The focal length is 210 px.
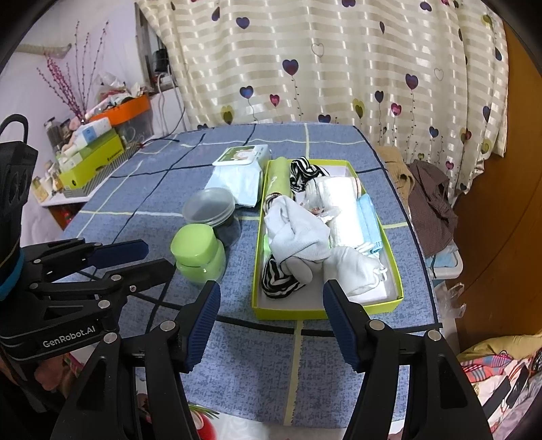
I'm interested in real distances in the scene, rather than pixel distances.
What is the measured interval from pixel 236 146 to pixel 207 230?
0.382 metres

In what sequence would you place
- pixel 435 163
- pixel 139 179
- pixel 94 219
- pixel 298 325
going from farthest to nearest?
1. pixel 435 163
2. pixel 139 179
3. pixel 94 219
4. pixel 298 325

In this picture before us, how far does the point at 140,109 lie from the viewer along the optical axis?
0.655 metres

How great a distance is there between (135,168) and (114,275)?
1.851 ft

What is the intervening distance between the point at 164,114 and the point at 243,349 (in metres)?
0.980

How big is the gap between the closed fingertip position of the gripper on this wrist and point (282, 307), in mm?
91

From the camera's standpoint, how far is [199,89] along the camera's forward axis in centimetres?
61.0

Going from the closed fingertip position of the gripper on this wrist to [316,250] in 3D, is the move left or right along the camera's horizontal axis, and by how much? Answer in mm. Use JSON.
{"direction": "right", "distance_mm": 44}

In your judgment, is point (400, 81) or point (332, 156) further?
point (400, 81)

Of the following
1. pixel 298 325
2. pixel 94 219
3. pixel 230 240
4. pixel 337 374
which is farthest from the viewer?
pixel 94 219

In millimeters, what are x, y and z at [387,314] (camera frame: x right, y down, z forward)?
(129, 93, 189)

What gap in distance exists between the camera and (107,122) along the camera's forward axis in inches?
20.83

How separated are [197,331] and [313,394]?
14.2 centimetres

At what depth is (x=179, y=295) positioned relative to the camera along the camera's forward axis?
0.232 metres

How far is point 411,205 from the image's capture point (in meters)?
0.601

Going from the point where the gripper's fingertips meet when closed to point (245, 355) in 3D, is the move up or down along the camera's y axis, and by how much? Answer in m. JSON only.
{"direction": "down", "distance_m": 0.087}

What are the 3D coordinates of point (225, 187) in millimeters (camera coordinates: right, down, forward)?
(-67, -62, 298)

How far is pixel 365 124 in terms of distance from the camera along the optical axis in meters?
0.639

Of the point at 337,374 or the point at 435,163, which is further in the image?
the point at 435,163

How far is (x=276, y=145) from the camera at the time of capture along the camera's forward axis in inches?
20.03

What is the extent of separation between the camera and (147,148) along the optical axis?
2.050 feet

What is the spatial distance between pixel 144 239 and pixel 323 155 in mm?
409

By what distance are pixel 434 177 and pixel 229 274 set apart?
91.5 centimetres

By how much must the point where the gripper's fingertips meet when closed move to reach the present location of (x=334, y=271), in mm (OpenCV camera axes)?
(63, 5, 71)

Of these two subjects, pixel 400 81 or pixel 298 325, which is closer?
pixel 298 325

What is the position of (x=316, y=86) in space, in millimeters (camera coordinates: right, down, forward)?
(156, -490, 576)

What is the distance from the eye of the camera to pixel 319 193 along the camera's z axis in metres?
0.279
